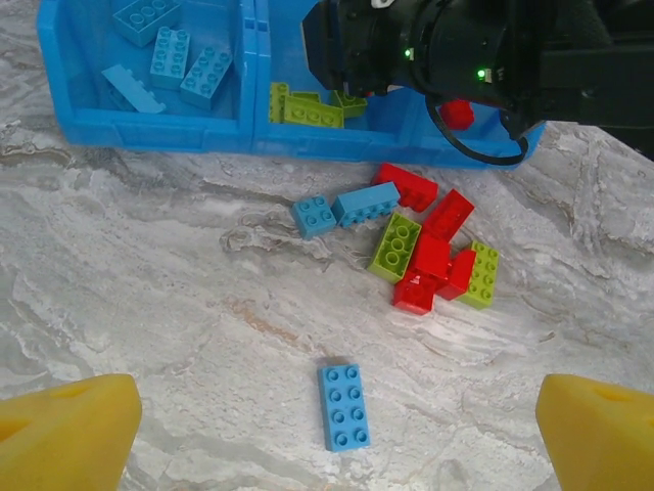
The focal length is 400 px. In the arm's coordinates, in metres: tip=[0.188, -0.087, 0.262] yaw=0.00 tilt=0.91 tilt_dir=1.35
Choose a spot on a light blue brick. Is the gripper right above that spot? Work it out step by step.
Light blue brick: at (167, 69)
Where the gripper would land: (249, 421)
Offset right in the picture ≈ -0.111 m
Offset up in the picture ≈ 0.318 m
Picture right, in the arm's axes = (cos(yaw), sin(yaw)) = (cos(0.00), sin(0.00)) = (1.000, 0.000)
Picture up, in the arm's axes = (-sin(yaw), cos(yaw)) = (0.000, 1.000)
Move = offset right × picture right + offset up × picture up = -0.111 × (1.000, 0.000) + 0.318 × (0.000, 1.000) = (-0.111, 0.318) m
Goal = tip + move = (0.188, -0.087) + (-0.111, 0.318) = (0.077, 0.231) m
Length of the move = √((-0.111)² + 0.318²) = 0.337 m
Lined up (within 0.02 m)? 0.337 ≥ 0.02, so no
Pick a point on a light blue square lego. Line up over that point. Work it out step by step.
Light blue square lego: at (314, 219)
Where the gripper would land: (249, 421)
Offset right in the picture ≈ 0.043 m
Offset up in the picture ≈ 0.174 m
Picture right, in the arm's axes = (cos(yaw), sin(yaw)) = (cos(0.00), sin(0.00)) = (1.000, 0.000)
Picture up, in the arm's axes = (-sin(yaw), cos(yaw)) = (0.000, 1.000)
Move = offset right × picture right + offset up × picture up = 0.043 × (1.000, 0.000) + 0.174 × (0.000, 1.000) = (0.043, 0.174) m
Goal = tip + move = (0.188, -0.087) + (0.043, 0.174) = (0.231, 0.087) m
Length of the move = √(0.043² + 0.174²) = 0.179 m
Lined up to begin with (within 0.02 m)? 0.179 ≥ 0.02, so no
